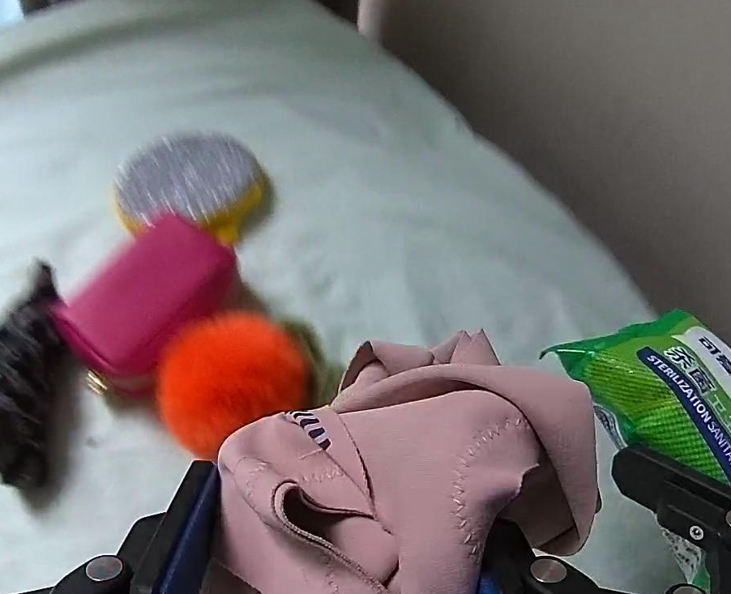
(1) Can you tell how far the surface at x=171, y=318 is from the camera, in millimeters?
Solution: Roughly 237 millimeters
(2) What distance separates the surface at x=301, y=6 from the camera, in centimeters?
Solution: Roughly 51.4 centimeters
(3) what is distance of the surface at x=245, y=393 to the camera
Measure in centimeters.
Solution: Roughly 19.9 centimeters
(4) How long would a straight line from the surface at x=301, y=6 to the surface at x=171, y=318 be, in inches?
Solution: Roughly 17.7 inches
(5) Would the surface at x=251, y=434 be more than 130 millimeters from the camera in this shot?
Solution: No
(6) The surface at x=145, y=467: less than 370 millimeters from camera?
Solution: Yes
